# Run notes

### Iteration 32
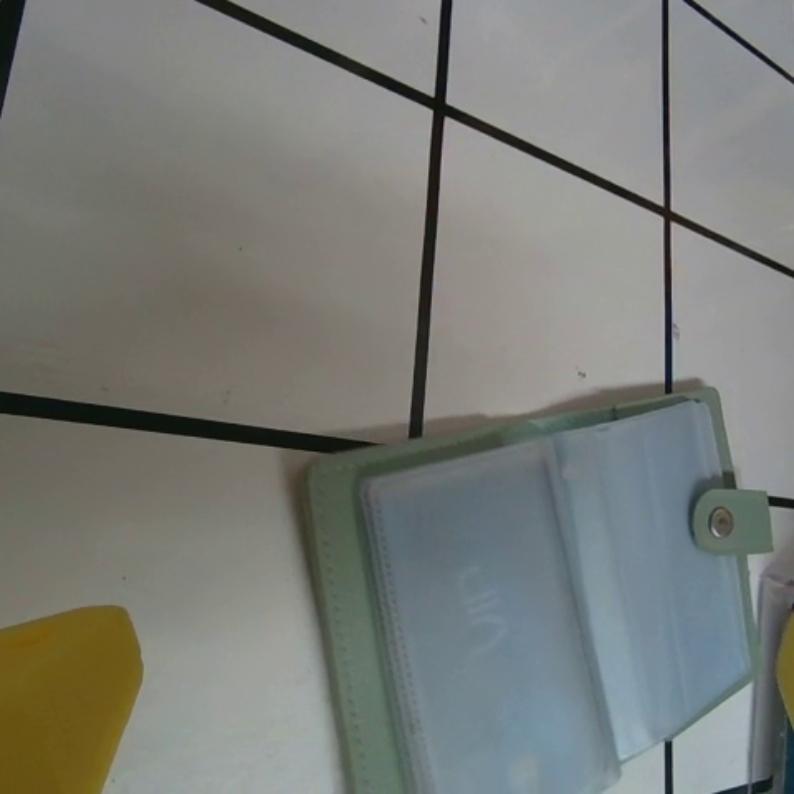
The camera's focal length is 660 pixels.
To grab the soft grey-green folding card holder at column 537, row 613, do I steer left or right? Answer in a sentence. Relative to the gripper, the soft grey-green folding card holder at column 537, row 613 is on the right.

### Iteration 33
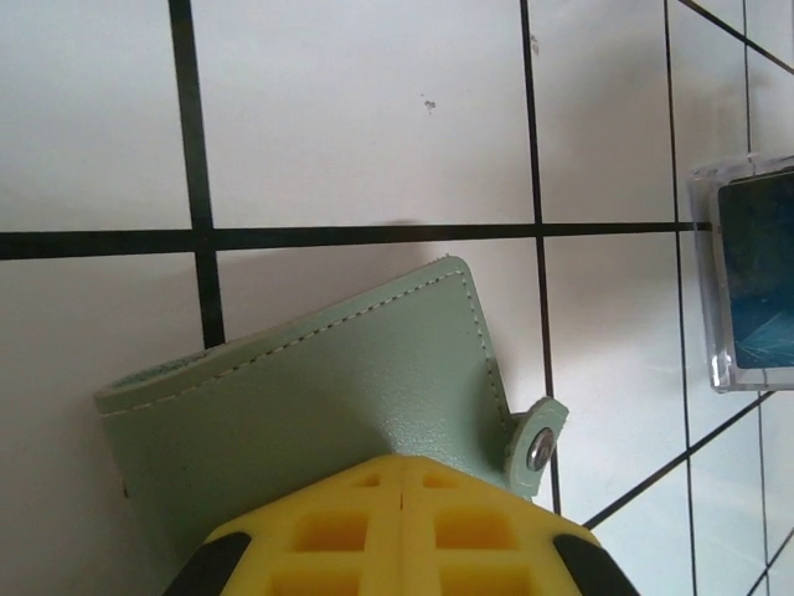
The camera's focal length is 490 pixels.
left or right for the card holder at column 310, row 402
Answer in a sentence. For alignment with the card holder at column 310, row 402, the direction of travel is left.
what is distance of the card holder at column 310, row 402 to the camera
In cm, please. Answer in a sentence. The picture puts the card holder at column 310, row 402 at a depth of 8.1 cm.

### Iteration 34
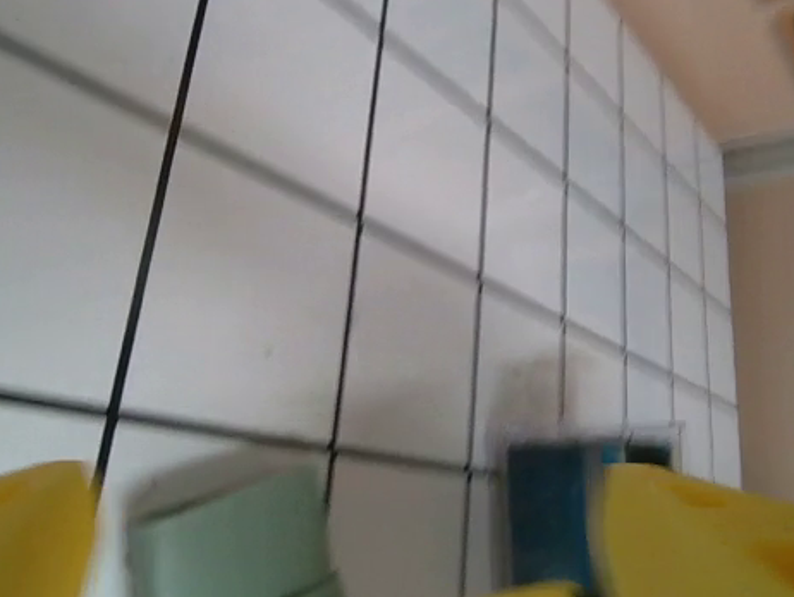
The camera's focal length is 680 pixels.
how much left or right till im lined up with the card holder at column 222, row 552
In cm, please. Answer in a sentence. Centering the tool tip on the card holder at column 222, row 552 calls for a sideways translation of 4.0 cm left.
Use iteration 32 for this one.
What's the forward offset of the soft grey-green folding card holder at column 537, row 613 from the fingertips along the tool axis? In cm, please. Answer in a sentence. The fingertips would come level with the soft grey-green folding card holder at column 537, row 613 after a forward move of 5.8 cm.
